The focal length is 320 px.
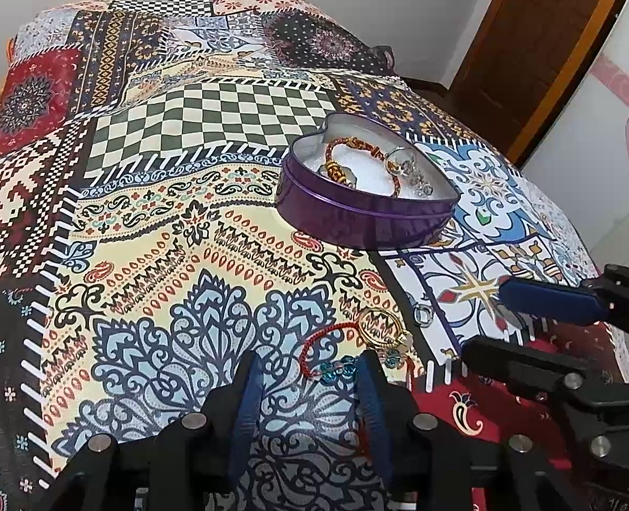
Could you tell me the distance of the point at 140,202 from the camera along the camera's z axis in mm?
166

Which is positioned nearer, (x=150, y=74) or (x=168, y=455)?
(x=168, y=455)

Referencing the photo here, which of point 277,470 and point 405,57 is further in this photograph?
point 405,57

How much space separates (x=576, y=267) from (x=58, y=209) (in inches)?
15.25

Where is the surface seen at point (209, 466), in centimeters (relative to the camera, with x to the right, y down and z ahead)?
(-2.4, 4.8, 6.0)

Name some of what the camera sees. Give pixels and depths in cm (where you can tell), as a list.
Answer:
- red cord bracelet (329, 343)
- patterned bedspread (184, 214): 16.1 cm

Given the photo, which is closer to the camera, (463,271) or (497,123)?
(463,271)

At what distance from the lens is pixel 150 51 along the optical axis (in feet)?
1.28

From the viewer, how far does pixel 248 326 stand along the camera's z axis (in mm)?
129

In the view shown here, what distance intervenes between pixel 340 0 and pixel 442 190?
162.5 centimetres

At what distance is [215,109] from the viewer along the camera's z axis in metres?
0.22

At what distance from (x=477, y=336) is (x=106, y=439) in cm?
13.5

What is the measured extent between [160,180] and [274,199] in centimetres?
7.2

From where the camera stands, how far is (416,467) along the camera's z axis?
61mm

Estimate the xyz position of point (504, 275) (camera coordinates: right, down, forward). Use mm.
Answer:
(116, 10, 172)

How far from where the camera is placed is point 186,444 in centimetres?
6.3

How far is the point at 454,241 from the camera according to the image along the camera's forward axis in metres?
0.20

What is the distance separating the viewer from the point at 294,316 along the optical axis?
131 mm
